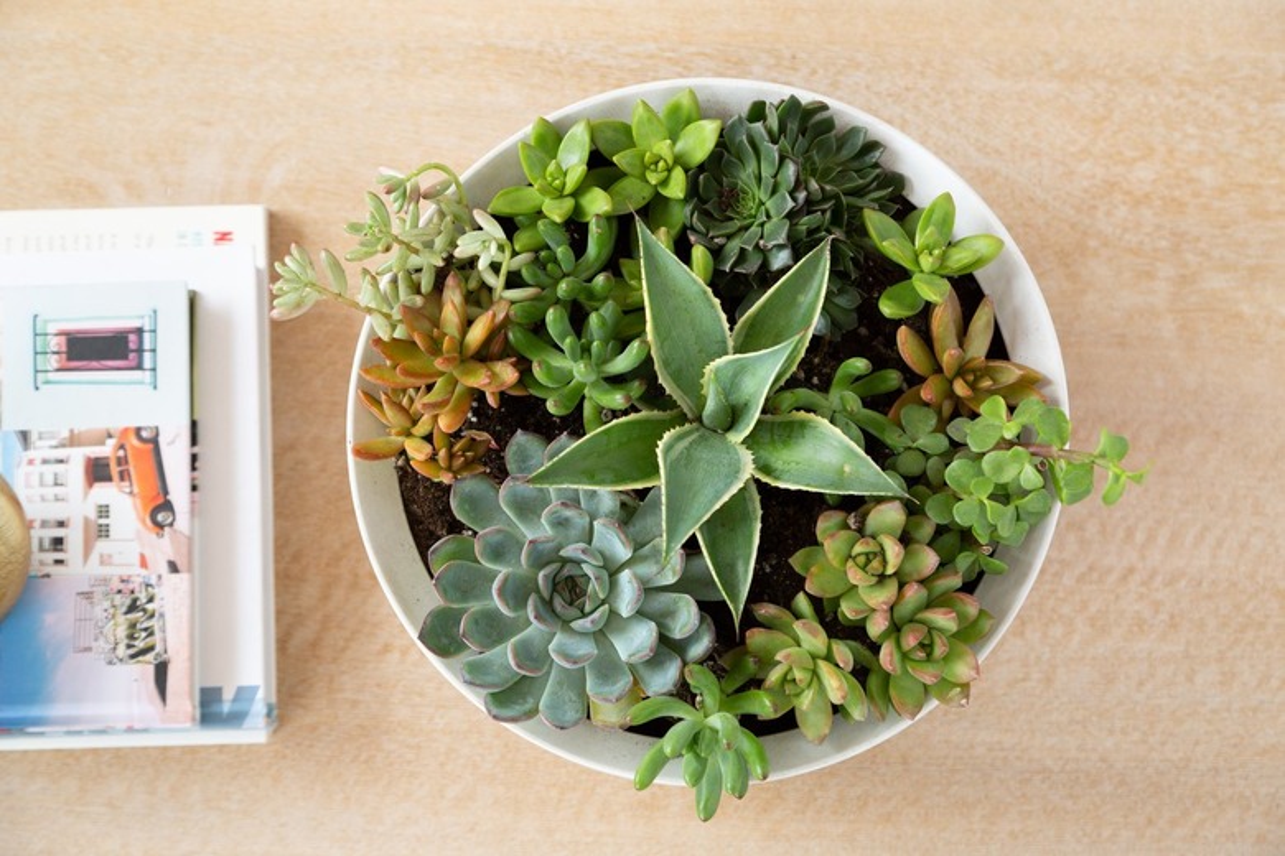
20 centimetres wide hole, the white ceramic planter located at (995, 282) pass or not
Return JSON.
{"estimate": false}
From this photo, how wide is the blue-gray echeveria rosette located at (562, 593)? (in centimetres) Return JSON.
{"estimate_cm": 12.8}
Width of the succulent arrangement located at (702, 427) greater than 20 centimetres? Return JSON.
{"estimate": true}
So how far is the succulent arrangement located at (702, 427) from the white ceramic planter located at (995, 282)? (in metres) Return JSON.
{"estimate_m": 0.179}
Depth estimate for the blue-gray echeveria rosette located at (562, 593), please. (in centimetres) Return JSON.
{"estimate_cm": 75.4}
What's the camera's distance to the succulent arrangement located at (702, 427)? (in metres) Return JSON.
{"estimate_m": 0.716}
